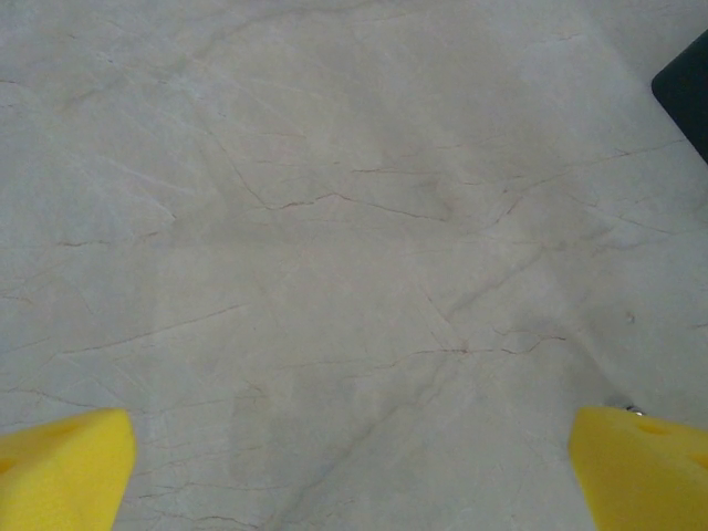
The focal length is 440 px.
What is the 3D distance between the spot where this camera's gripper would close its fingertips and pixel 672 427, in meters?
0.060

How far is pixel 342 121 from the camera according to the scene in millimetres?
238

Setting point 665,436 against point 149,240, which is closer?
point 665,436

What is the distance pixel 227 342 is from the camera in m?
0.207

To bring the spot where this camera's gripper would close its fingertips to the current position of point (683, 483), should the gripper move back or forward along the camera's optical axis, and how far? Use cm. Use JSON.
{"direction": "back", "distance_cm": 2.9}

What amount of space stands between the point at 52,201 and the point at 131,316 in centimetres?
7.5

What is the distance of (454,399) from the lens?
8.08 inches

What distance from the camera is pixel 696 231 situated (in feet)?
0.763

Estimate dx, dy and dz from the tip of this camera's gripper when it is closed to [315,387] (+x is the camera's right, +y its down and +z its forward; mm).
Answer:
(-16, 21, 111)

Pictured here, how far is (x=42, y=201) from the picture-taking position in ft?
0.719

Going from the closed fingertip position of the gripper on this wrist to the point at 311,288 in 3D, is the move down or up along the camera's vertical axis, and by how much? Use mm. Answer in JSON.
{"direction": "up", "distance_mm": 25}

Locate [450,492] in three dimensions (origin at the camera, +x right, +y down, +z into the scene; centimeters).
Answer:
(4.7, 10.2, 19.5)

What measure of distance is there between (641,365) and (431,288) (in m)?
0.110

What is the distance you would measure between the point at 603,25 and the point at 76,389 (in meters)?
0.353

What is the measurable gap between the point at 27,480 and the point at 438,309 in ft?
0.582

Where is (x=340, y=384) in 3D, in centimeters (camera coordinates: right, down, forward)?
(-0.4, 5.5, 20.4)

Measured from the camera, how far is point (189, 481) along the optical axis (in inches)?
7.52

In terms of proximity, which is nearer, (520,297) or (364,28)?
(520,297)

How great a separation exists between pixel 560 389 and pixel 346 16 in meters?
0.237

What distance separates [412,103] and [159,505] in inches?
9.27

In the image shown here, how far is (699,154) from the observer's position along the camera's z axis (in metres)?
0.244

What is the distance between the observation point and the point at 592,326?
8.54 inches

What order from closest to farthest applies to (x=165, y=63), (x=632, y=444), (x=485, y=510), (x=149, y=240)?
(x=632, y=444)
(x=485, y=510)
(x=149, y=240)
(x=165, y=63)

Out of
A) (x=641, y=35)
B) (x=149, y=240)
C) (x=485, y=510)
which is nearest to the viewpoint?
(x=485, y=510)

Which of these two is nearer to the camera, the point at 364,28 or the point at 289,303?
the point at 289,303

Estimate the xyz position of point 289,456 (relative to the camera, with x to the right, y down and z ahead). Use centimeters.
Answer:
(-2.6, 8.6, 19.6)

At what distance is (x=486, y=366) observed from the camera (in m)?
0.210
